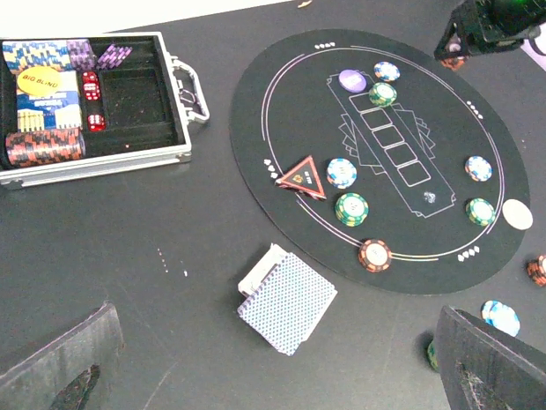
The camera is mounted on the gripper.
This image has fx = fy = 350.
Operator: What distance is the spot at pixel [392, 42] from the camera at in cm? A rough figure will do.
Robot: 65 cm.
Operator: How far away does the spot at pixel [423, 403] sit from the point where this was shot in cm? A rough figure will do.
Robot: 37 cm.
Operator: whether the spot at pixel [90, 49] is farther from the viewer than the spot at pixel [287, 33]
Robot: Nope.
